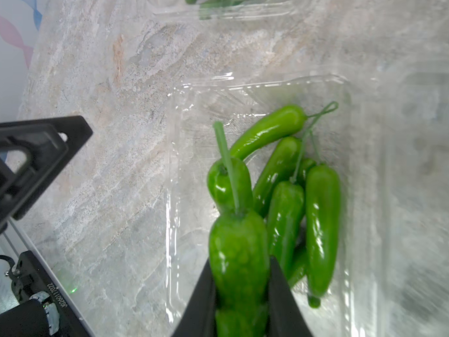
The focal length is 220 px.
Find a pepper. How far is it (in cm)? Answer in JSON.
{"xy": [322, 195], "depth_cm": 14.1}
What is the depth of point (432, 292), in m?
0.14
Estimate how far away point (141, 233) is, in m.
0.25
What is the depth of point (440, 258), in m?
0.14
